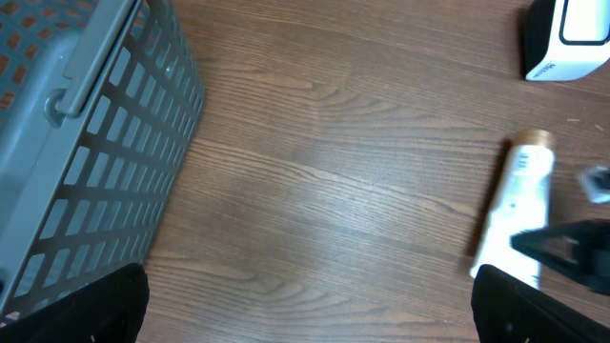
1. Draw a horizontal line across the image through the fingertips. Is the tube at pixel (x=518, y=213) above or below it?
above
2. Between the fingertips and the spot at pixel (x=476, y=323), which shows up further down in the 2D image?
the spot at pixel (x=476, y=323)
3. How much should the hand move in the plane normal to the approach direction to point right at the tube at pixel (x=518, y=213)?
28.3 centimeters to the right / 15.9 centimeters down
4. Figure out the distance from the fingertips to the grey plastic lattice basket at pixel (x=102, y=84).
around 18.0 centimeters
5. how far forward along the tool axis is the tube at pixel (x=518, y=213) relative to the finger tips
around 27.5 centimeters
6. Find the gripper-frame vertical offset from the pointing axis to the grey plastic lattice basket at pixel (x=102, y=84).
3.8 centimeters up
